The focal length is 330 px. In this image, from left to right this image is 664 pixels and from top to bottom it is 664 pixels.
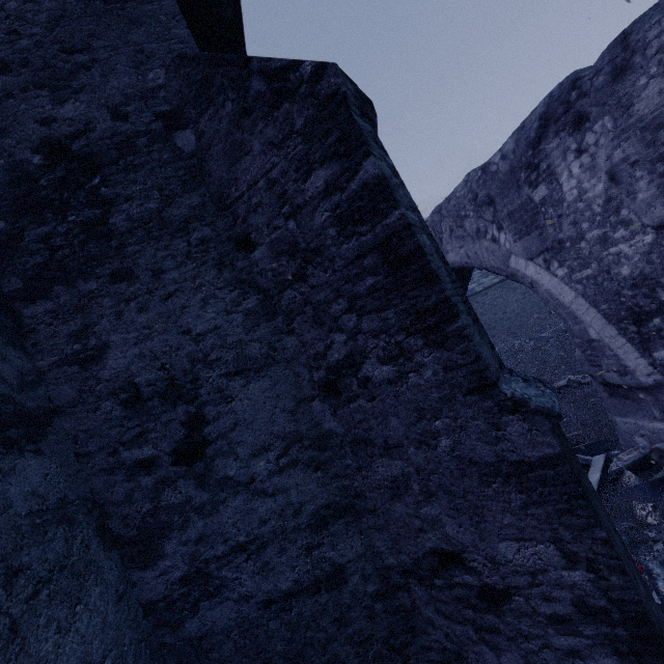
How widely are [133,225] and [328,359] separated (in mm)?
2136

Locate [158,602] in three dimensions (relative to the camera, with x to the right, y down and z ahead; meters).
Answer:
(-1.41, 2.19, 2.69)

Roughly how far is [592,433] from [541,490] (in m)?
4.02

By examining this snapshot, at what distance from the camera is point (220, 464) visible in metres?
2.86

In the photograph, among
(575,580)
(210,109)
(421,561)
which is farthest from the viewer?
(210,109)

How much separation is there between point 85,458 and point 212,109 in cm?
318

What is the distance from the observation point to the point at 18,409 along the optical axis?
7.87 ft

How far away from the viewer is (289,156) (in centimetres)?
269

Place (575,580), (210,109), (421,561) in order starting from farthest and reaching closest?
(210,109), (421,561), (575,580)

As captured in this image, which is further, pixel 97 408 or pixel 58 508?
pixel 97 408

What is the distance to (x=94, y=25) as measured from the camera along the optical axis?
316 centimetres

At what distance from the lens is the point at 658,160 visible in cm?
287

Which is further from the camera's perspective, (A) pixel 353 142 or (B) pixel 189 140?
(B) pixel 189 140

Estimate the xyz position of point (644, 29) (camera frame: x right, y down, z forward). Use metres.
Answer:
(2.49, -2.41, 2.65)

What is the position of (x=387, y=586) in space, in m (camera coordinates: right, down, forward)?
(0.49, 2.23, 2.91)

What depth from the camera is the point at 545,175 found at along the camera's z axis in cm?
396

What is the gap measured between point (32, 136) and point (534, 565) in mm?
5374

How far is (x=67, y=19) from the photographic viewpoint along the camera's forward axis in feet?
10.3

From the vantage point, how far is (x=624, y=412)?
173 inches

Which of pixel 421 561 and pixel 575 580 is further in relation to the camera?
pixel 421 561

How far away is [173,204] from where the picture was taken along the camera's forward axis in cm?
306

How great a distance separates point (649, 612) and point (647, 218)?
3179 mm

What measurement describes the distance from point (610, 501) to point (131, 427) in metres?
4.98
